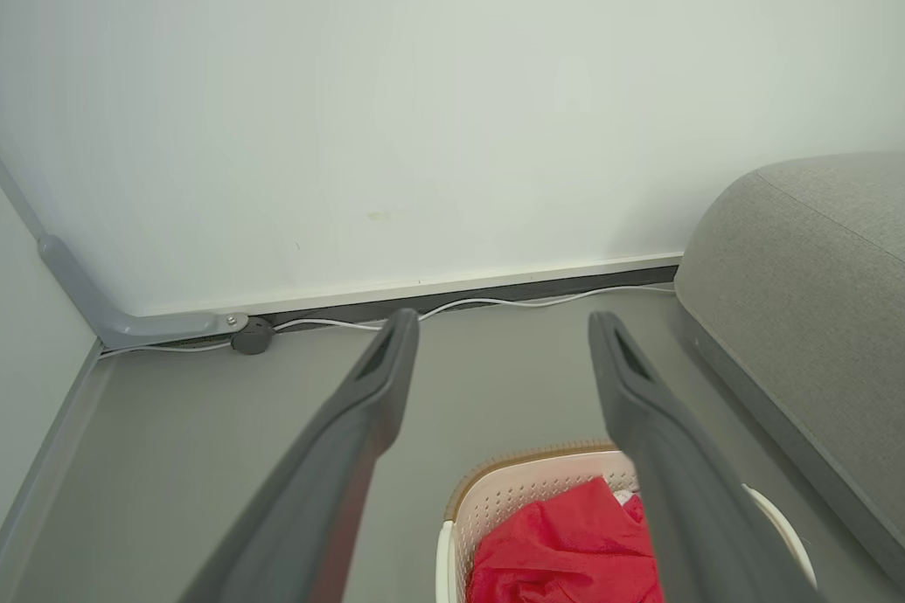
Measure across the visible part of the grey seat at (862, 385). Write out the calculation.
Physical span ≈ 46.7 cm
Edges: (862, 154), (862, 542)
Apparent span = 542 − 154 = 388 px
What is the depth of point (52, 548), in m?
0.41
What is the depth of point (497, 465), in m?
0.41
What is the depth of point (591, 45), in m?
0.55
